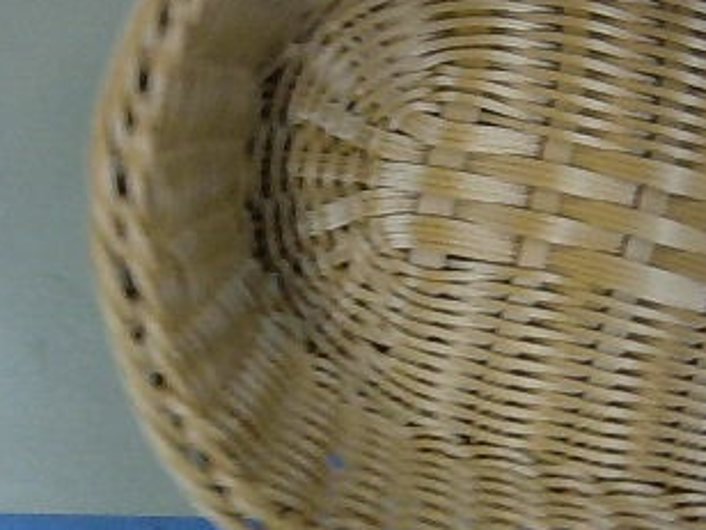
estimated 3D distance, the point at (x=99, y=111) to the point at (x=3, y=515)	15.1 centimeters
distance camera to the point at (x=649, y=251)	34.2 centimeters
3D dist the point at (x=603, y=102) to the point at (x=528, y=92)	2.4 centimeters
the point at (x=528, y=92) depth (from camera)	33.2 centimeters
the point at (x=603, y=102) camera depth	33.4 centimeters
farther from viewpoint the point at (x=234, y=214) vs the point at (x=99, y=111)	The point at (x=234, y=214)
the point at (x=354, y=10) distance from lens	32.4 centimeters
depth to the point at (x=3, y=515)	34.6 centimeters
